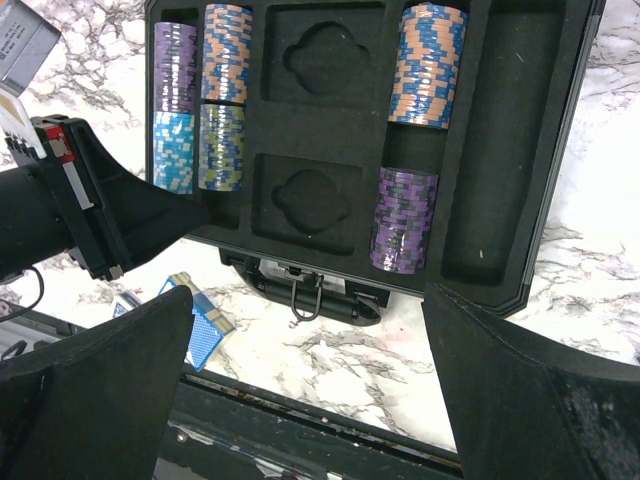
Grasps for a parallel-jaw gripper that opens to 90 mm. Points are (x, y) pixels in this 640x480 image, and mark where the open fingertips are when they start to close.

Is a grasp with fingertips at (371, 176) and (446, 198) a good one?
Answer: Yes

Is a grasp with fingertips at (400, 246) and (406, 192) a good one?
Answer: No

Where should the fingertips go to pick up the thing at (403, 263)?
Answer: [[396, 276], [409, 159]]

